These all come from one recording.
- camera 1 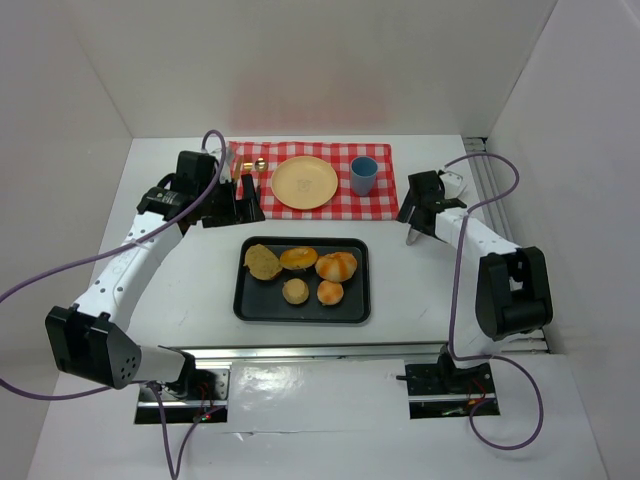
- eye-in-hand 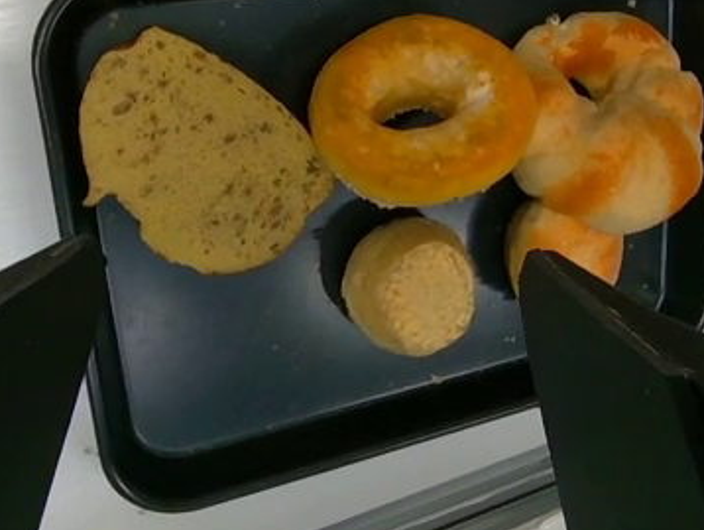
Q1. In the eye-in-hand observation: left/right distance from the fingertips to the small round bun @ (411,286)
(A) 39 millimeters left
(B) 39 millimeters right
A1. (B)

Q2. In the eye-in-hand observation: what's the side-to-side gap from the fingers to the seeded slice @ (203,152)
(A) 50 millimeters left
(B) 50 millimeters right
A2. (A)

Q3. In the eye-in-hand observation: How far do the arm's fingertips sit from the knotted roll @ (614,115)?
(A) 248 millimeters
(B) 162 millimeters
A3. (A)

